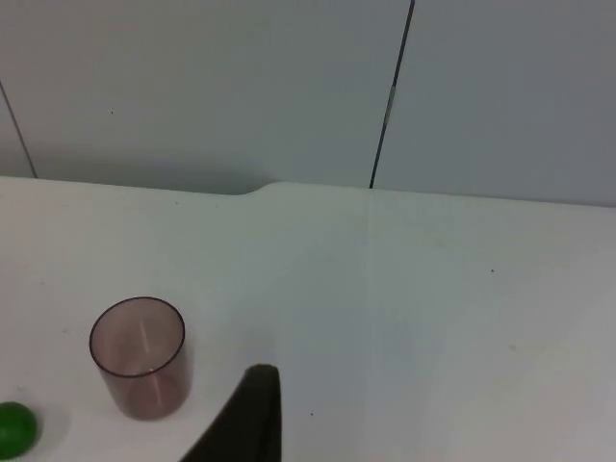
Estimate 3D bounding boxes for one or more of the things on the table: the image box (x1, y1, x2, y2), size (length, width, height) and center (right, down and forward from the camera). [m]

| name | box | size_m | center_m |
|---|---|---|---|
| translucent brown cup | [90, 296, 190, 420] | [0.071, 0.068, 0.100] | [-0.132, 0.113, 0.479] |

